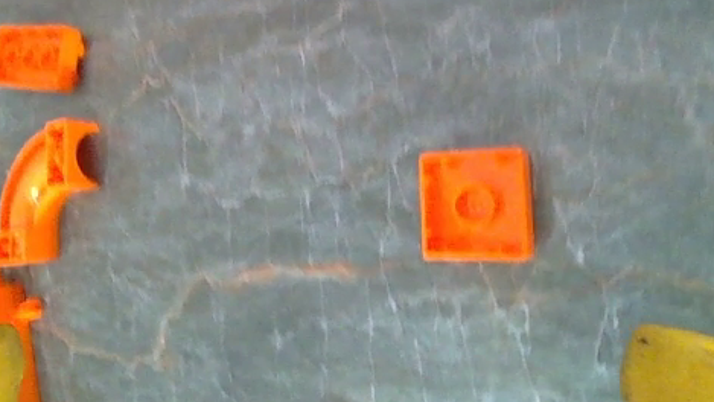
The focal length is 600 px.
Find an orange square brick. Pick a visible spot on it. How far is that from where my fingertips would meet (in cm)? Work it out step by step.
Where the fingertips would meet: at (323, 354), depth ≈ 9.3 cm
Orange square brick: at (475, 192), depth ≈ 18.0 cm
Ahead = object depth − fingertip depth = 18.0 − 9.3 = 8.7 cm
Right of the fingertips ≈ 4.6 cm
Down from the fingertips ≈ -1.6 cm
Total distance = √(ahead² + right² + down²) = √(8.7² + 4.6² + (-1.6)²) = 10.0 cm
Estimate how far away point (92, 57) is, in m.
0.30
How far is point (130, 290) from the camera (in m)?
0.27
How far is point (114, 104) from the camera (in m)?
0.29
